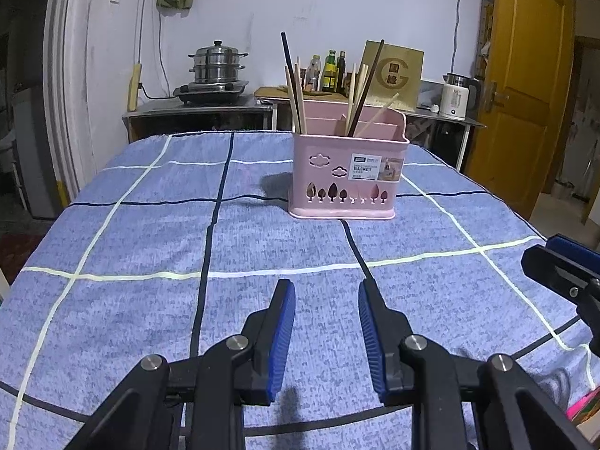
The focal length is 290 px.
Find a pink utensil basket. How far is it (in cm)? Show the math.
Position in the image: (344, 177)
Edges: (293, 158), (402, 166)
Size in the image = sqrt((402 - 293)^2 + (166 - 158)^2) = 109 px
Actual size: about 13.8 cm
Depth = focal length * actual size / size in the image = 290 * 13.8 / 109 = 36.7 cm
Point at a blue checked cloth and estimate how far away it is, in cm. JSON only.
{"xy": [106, 292], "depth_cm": 21.0}
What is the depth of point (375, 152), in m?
0.345
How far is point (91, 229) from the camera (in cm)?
28.5
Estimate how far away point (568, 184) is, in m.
2.744
